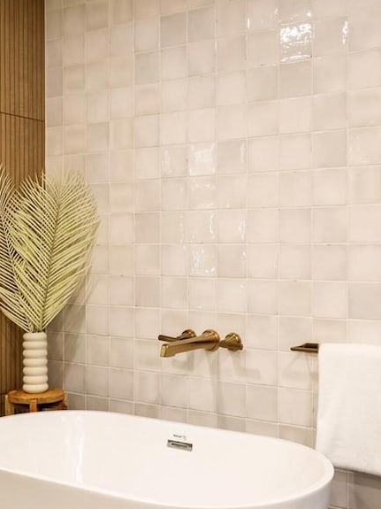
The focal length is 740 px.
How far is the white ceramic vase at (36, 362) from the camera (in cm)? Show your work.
Edges: (35, 332), (35, 393)
Actual size ≈ 27.3 cm
Size in pixels = 393 - 332 = 61 px
Distance from the camera = focal length * actual size / size in pixels = 740 * 27.3 / 61 = 331.2 cm
